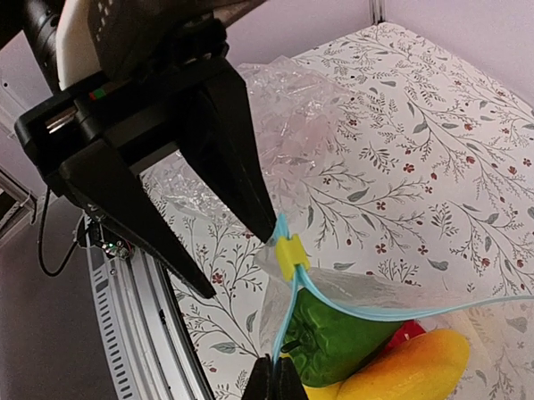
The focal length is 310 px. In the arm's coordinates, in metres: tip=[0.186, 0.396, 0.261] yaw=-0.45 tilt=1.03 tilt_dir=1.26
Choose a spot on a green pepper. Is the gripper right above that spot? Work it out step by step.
Green pepper: at (329, 344)
Spot straight below the gripper: (311, 376)
Error right in the image ~ 0.013 m
Error up in the image ~ 0.020 m
Image right, in the arm's axes = (cos(yaw), sin(yaw)) = (cos(-0.45), sin(-0.45)) = (0.900, -0.435)
Image up, in the arm's axes = (-sin(yaw), cos(yaw)) = (0.435, 0.900)
Move = error right * image right + error up * image up = 0.013 * (0.900, -0.435) + 0.020 * (0.435, 0.900) = (0.020, 0.012) m
Goal = tip + move = (0.186, 0.396) + (0.020, 0.012) = (0.206, 0.408) m
Distance to move = sqrt(0.020**2 + 0.012**2) = 0.023 m
Lined up (within 0.02 m)? 0.023 >= 0.02, so no
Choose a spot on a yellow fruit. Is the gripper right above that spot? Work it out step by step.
Yellow fruit: at (418, 374)
Spot straight below the gripper: (311, 376)
Error right in the image ~ 0.071 m
Error up in the image ~ -0.008 m
Image right, in the arm's axes = (cos(yaw), sin(yaw)) = (cos(-0.45), sin(-0.45)) = (0.900, -0.435)
Image up, in the arm's axes = (-sin(yaw), cos(yaw)) = (0.435, 0.900)
Move = error right * image right + error up * image up = 0.071 * (0.900, -0.435) + (-0.008) * (0.435, 0.900) = (0.060, -0.038) m
Goal = tip + move = (0.186, 0.396) + (0.060, -0.038) = (0.246, 0.358) m
Distance to move = sqrt(0.060**2 + (-0.038)**2) = 0.071 m
Lined up (within 0.02 m)? 0.071 >= 0.02, so no
